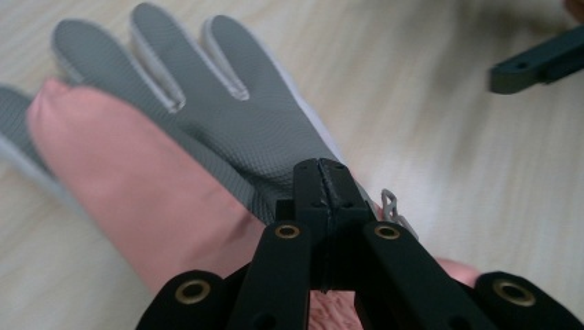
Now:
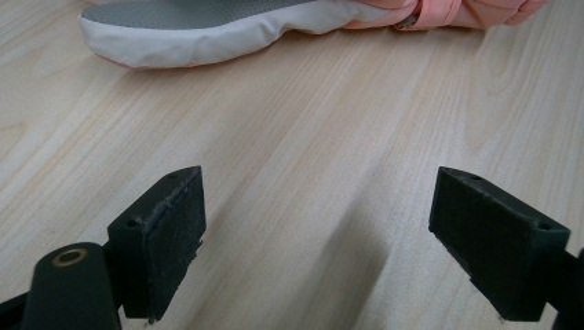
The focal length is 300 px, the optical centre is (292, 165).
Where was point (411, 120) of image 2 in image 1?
hidden
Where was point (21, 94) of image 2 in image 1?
out of view
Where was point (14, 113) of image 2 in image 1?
out of view
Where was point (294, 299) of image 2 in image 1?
out of view
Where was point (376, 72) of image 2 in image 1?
hidden
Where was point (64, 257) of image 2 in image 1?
on the gripper
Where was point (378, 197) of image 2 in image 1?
out of view
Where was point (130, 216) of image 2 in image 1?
on the gripper
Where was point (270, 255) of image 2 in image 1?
out of view
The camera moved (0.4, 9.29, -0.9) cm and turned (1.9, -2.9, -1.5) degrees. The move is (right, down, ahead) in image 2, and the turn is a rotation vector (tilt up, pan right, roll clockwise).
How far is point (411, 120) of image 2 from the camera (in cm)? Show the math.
Match in image 1: hidden, so can't triangulate
Depth: about 14.3 cm
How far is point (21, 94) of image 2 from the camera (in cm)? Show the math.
Match in image 1: out of view, so can't triangulate
Depth: about 12.2 cm
